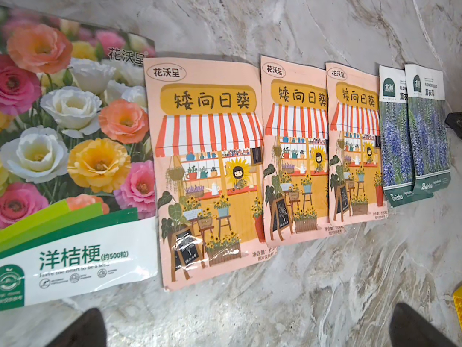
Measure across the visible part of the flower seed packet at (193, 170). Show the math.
Actual span ≈ 9.7 cm
Edge pixels: (155, 174), (262, 165)
Span in the image = sqrt((262 - 155)^2 + (174 - 165)^2) = 107 px
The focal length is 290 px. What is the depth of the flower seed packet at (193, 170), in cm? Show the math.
Distance from the camera = focal length * actual span / span in the image = 290 * 9.7 / 107 = 26.3 cm
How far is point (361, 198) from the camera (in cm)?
34.6
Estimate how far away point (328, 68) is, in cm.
32.5
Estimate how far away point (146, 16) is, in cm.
22.4
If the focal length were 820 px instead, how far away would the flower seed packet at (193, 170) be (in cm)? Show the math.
Distance from the camera = focal length * actual span / span in the image = 820 * 9.7 / 107 = 74.3 cm
